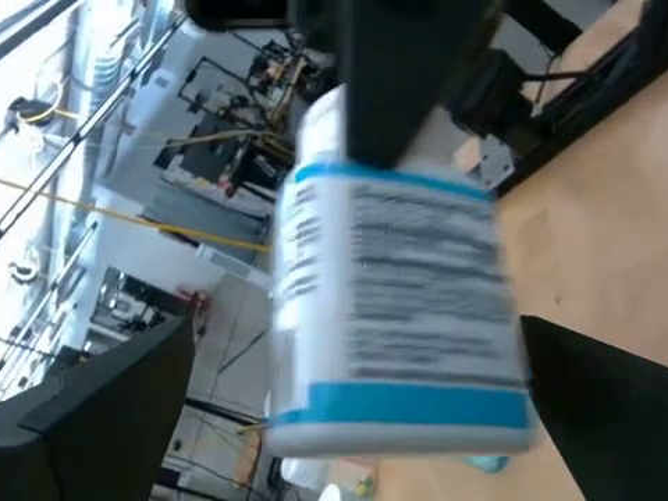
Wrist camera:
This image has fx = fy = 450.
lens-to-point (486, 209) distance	10.6 cm
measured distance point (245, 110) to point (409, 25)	453.3 cm
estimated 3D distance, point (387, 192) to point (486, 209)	2.5 cm
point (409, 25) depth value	10.7 cm
